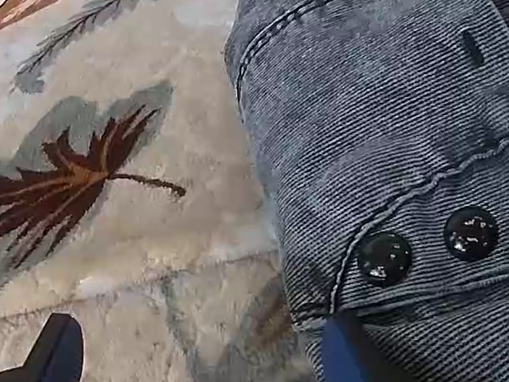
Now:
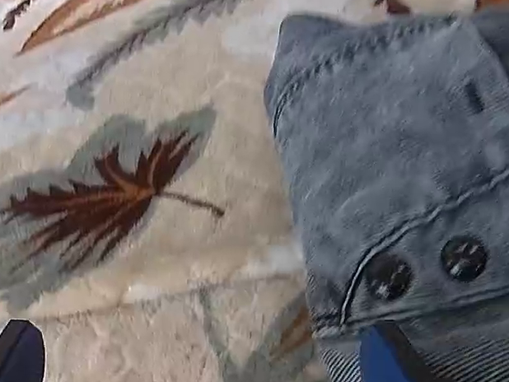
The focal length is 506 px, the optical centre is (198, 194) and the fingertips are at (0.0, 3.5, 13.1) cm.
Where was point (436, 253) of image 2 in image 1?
[439, 229]
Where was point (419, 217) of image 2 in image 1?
[415, 187]
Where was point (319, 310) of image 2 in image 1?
[303, 298]
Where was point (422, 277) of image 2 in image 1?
[423, 257]
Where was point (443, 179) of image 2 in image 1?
[440, 142]
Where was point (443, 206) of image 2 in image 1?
[443, 174]
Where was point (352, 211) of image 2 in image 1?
[335, 182]
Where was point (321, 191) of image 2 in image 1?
[296, 159]
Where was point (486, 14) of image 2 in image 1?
out of view
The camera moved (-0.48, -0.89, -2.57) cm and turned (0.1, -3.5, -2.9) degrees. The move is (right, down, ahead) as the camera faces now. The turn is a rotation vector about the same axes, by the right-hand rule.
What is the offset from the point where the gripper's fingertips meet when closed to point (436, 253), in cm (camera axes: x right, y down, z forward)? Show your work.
In image 1: (439, 229)
Lens distortion: too large to triangulate
Depth by eye ≈ 13.8 cm
Right of the camera ≈ 7.1 cm
Down from the camera ≈ 1.8 cm
From the fingertips = (right, down, depth) − fingertips = (7.1, 1.8, 13.8) − (0.0, 3.5, 13.1) = (7.1, -1.7, 0.7) cm
Between the fingers? no
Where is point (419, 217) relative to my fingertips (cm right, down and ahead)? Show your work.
In image 1: (415, 187)
Lens distortion: too large to triangulate
Depth by eye ≈ 14.5 cm
Right of the camera ≈ 6.8 cm
Down from the camera ≈ 0.7 cm
From the fingertips = (right, down, depth) − fingertips = (6.8, 0.7, 14.5) − (0.0, 3.5, 13.1) = (6.8, -2.8, 1.4) cm
Between the fingers? no
